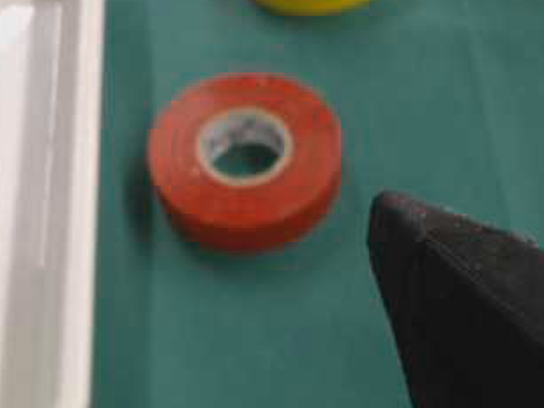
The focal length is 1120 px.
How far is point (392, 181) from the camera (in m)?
0.43
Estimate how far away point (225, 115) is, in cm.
44.2
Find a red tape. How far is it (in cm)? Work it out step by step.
Location: (264, 211)
Edges: (149, 161), (341, 161)
Size in the image = 341 - 149 = 192 px
True size ≈ 7.3 cm
Distance = focal length · true size / size in the image = 1120 · 7.3 / 192 = 42.6 cm
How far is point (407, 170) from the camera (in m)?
0.44
